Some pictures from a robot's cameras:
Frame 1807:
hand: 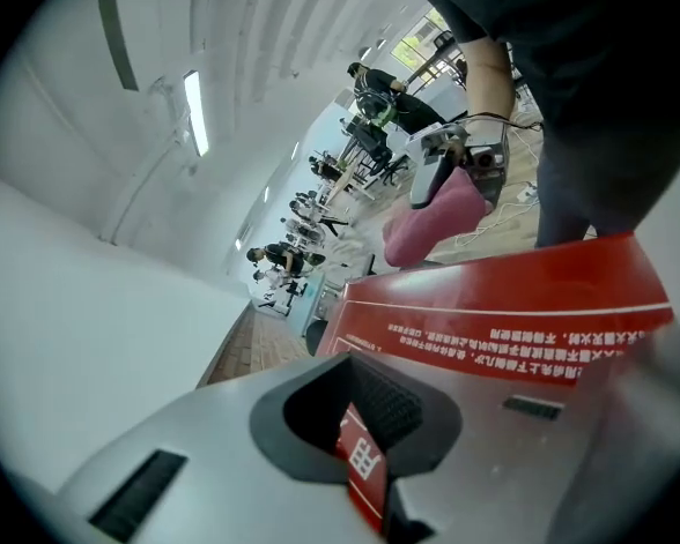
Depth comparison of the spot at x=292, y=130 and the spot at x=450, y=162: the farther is the spot at x=292, y=130.
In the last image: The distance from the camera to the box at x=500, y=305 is 0.2 ft.
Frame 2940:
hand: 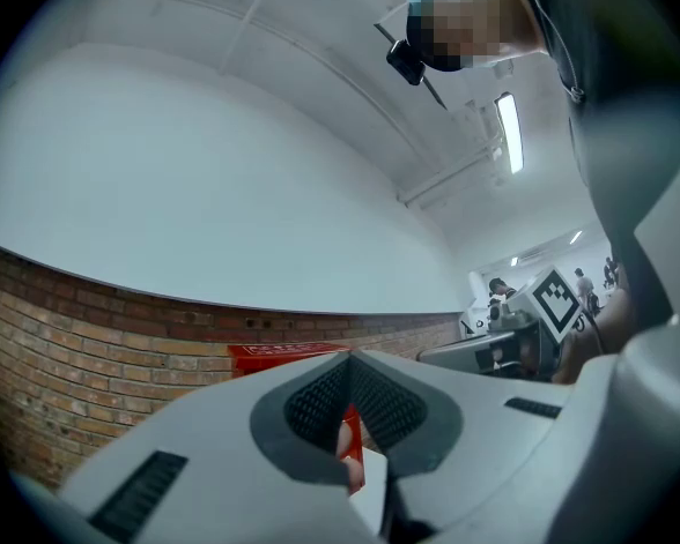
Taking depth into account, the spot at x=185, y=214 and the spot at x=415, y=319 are 6.3 ft apart.
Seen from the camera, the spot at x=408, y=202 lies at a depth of 6.7 ft.
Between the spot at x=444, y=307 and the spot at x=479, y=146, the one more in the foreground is the spot at x=479, y=146.
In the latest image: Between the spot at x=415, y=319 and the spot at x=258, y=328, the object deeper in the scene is the spot at x=415, y=319.
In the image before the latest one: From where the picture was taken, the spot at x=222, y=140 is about 7.2 ft away.
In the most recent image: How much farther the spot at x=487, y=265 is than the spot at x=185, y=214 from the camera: 6.9 ft.
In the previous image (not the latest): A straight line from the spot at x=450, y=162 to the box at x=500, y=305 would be 0.7 ft long.
